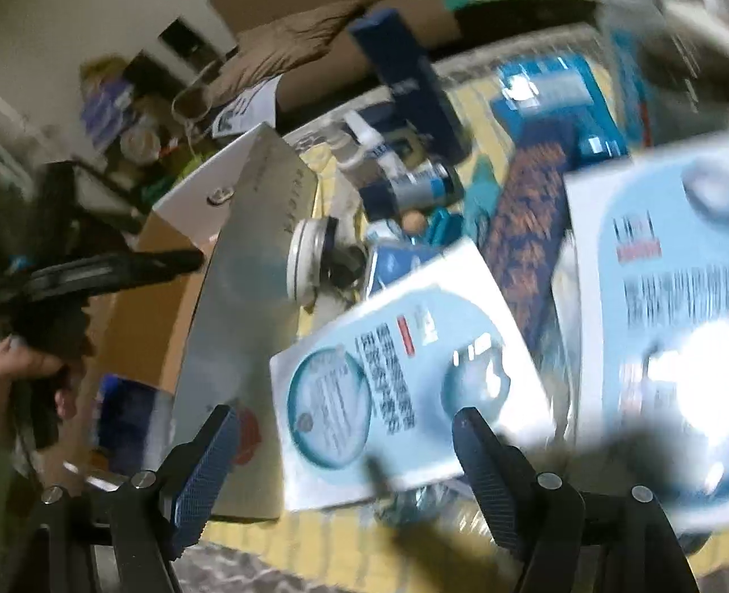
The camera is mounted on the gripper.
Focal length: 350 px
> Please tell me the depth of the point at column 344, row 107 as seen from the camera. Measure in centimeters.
That's 53.2 centimeters.
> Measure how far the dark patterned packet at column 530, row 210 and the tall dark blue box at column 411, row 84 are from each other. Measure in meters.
Roughly 0.156 meters.
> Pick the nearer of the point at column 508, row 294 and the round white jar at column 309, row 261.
Going with the point at column 508, row 294.
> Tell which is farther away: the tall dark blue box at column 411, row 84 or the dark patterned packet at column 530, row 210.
That's the tall dark blue box.
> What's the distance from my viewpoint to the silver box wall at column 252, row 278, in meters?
Maybe 0.278 meters.
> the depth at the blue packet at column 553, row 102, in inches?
Close to 9.8 inches.
